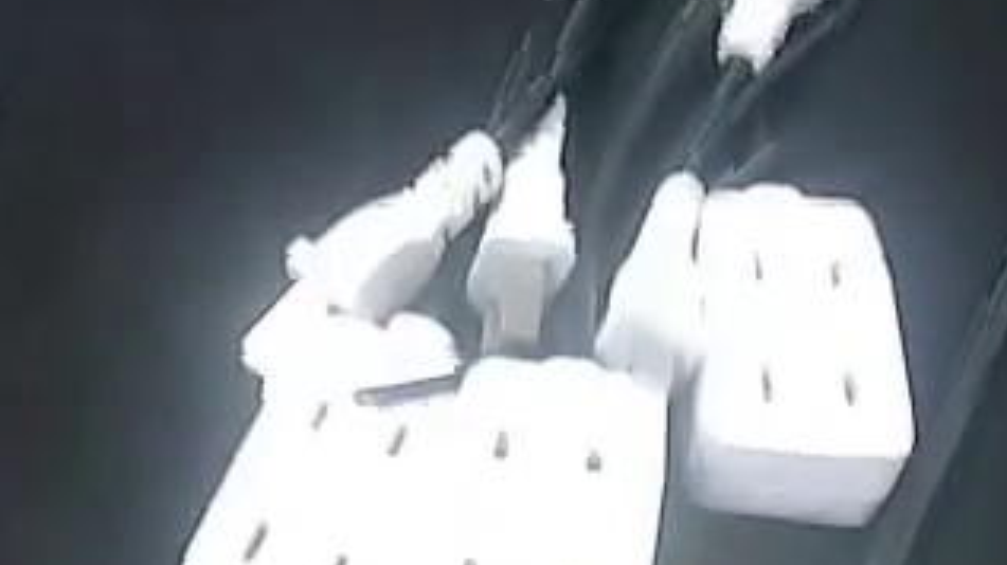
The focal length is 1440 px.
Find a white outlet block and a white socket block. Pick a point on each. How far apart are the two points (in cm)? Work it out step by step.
White outlet block: at (538, 471), depth ≈ 18.6 cm
White socket block: at (805, 407), depth ≈ 21.1 cm
Difference in the image plane ≈ 4.3 cm
Depth difference = 21.1 - 18.6 = 2.5 cm
Distance = sqrt(difference in the image plane^2 + depth difference^2) = sqrt(4.3^2 + 2.5^2) = 5.0 cm
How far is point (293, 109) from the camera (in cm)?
27.7
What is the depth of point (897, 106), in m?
0.274
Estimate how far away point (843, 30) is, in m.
0.285
